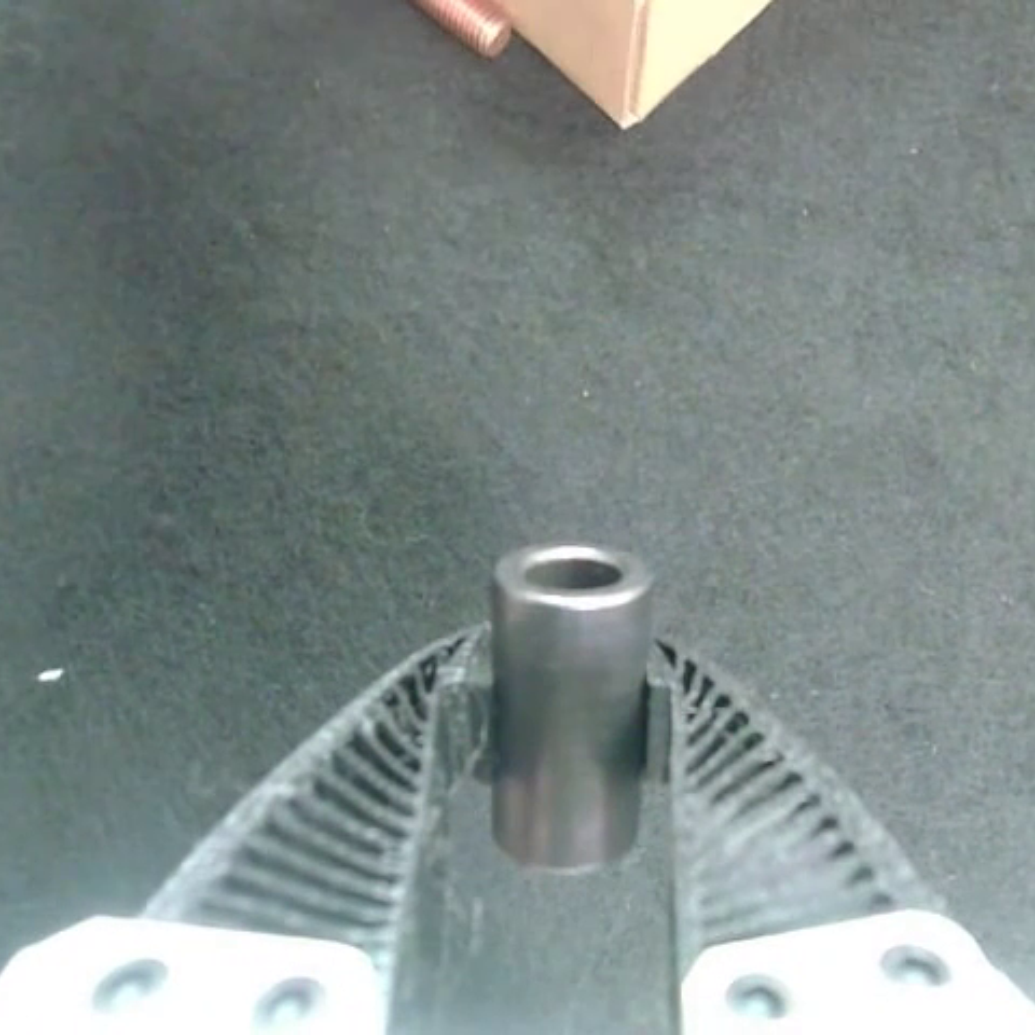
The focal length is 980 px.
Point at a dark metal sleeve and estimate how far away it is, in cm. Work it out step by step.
Pixel: (568, 701)
Edges: (571, 546), (571, 867)
Apparent size = 867 − 546 = 321 px
Real size ≈ 4.0 cm
Distance from the camera = focal length × real size / apparent size = 980 × 4.0 / 321 = 12.2 cm
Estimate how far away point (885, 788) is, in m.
0.182
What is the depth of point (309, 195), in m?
0.215
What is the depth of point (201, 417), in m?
0.199
